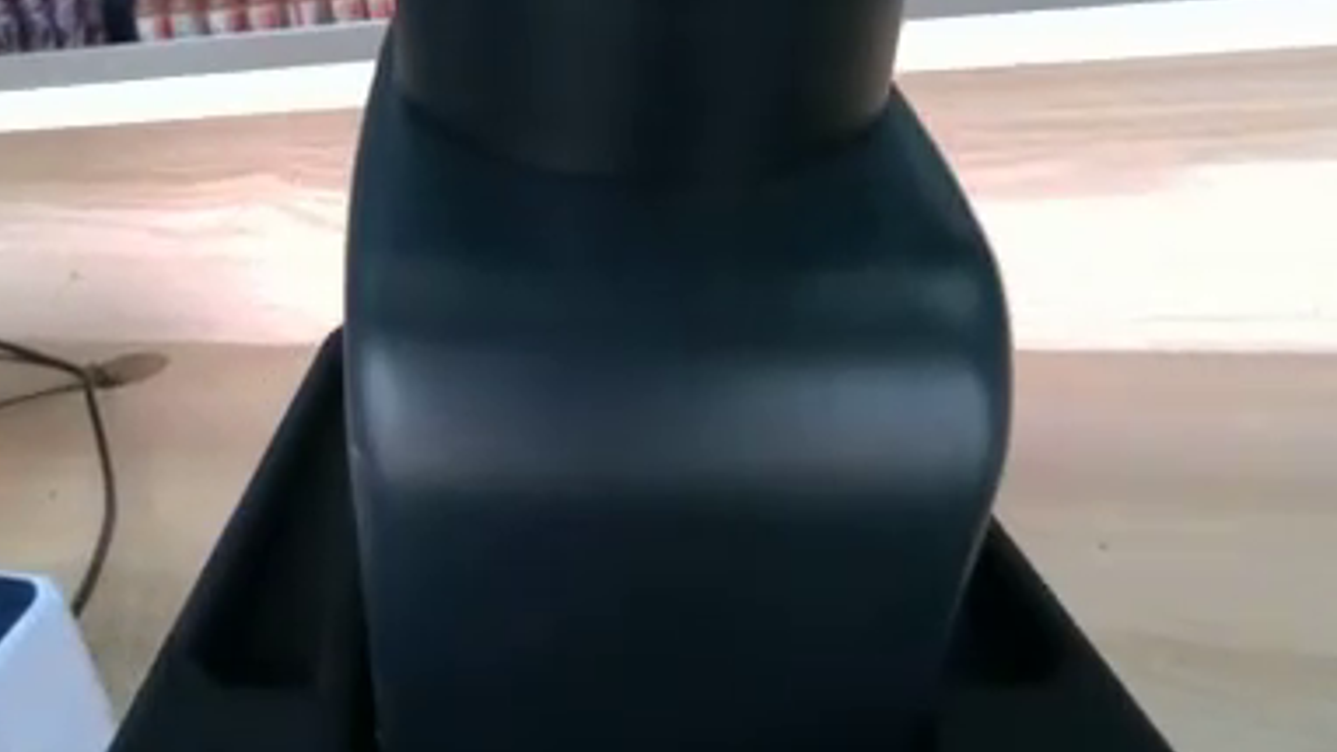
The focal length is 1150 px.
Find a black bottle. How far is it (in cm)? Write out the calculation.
Pixel: (677, 320)
Endpoints: (348, 356), (1006, 356)
Size in pixels = 1006 − 348 = 658 px
True size ≈ 3.6 cm
Distance = focal length × true size ÷ size in pixels = 1150 × 3.6 ÷ 658 = 6.3 cm
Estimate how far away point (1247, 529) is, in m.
0.405
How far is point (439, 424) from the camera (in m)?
0.062
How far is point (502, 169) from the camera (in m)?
0.067
